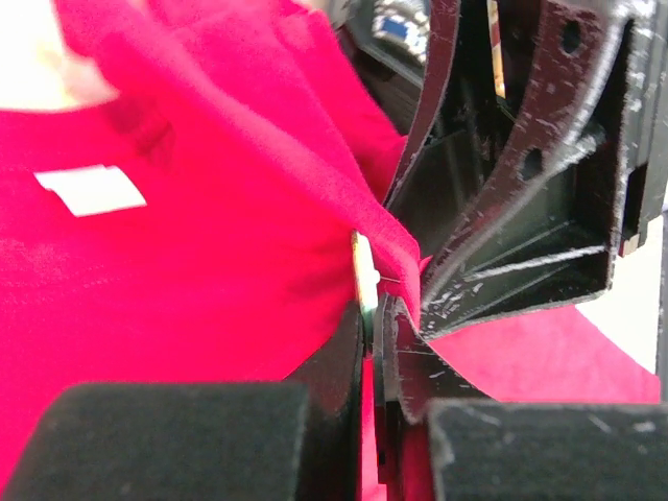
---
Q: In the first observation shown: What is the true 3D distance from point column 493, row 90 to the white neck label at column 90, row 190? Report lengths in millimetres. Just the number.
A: 164
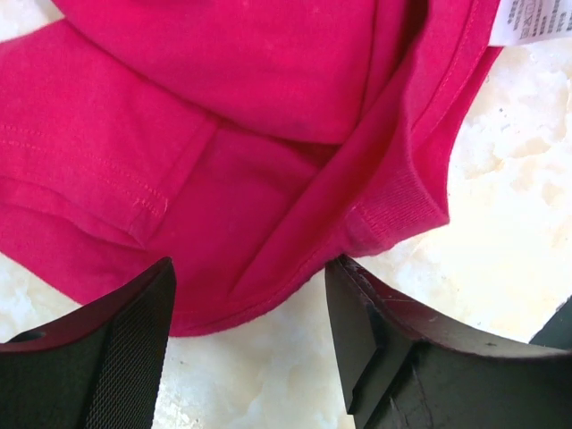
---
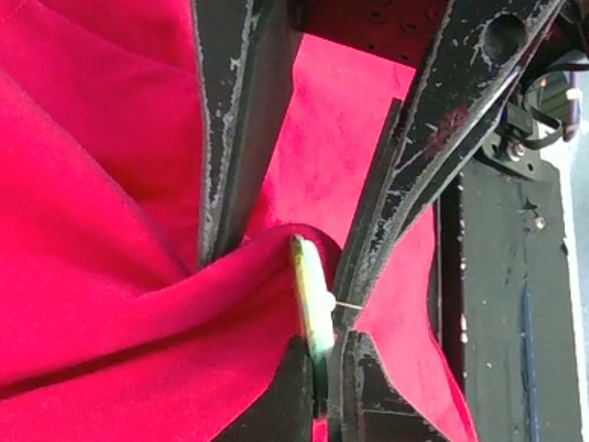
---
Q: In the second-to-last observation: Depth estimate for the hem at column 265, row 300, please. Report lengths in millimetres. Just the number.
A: 148
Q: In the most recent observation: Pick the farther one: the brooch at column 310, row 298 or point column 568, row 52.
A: point column 568, row 52
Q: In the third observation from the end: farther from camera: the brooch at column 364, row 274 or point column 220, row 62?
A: point column 220, row 62
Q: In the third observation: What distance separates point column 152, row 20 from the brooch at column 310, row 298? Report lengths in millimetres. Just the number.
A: 188
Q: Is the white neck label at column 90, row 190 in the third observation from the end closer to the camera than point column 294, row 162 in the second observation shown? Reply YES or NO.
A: NO
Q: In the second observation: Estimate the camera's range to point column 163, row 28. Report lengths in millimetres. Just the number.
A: 148
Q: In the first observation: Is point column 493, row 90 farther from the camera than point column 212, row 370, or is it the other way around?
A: point column 212, row 370
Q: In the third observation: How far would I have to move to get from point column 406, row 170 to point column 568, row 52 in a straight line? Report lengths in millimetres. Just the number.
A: 360
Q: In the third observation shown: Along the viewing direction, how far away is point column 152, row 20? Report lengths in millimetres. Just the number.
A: 283
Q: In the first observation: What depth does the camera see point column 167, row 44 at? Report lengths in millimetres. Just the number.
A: 175
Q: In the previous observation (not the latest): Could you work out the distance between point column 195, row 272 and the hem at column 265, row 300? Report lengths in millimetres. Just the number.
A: 38
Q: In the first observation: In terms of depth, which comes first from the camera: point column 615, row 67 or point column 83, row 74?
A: point column 615, row 67
